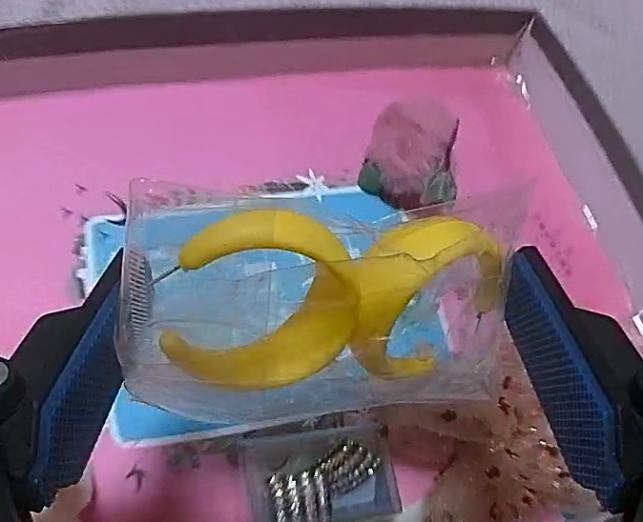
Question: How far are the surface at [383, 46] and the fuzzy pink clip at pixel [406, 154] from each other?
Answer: about 6.9 centimetres

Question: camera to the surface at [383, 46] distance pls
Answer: about 25.4 centimetres

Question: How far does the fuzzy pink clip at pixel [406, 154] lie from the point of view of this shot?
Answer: about 21.7 centimetres

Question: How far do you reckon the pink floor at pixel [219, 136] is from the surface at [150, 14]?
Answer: about 5.7 centimetres

